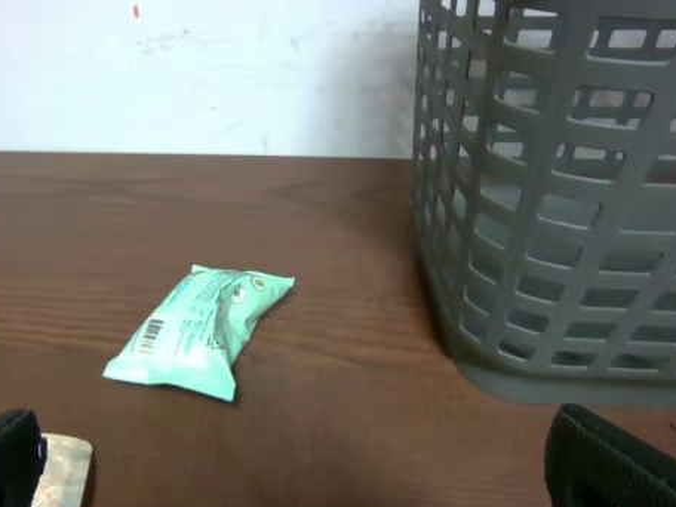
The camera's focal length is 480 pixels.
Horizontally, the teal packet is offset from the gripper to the left.
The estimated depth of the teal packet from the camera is 293 millimetres.
